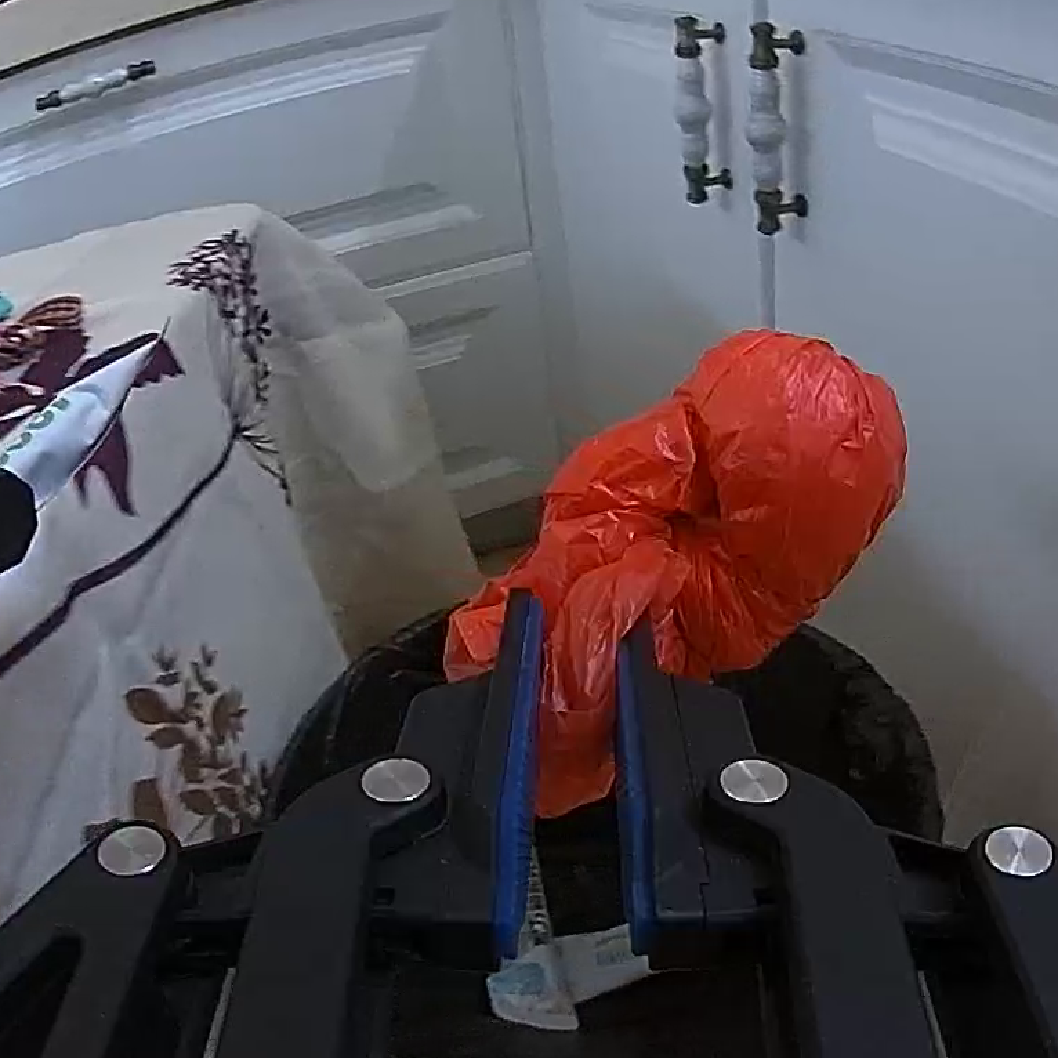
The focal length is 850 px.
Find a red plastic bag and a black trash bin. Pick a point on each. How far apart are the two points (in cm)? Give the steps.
Red plastic bag: at (717, 515), depth ≈ 13.2 cm
Black trash bin: at (663, 1051), depth ≈ 29.9 cm
Gap across the image ≈ 27.2 cm
Depth gap = 29.9 - 13.2 = 16.7 cm
Straight-line distance = sqrt(gap across the image^2 + depth gap^2) = sqrt(27.2^2 + 16.7^2) = 31.9 cm
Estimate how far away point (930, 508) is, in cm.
41.7
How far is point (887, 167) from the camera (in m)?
0.38
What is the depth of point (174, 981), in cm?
5.5
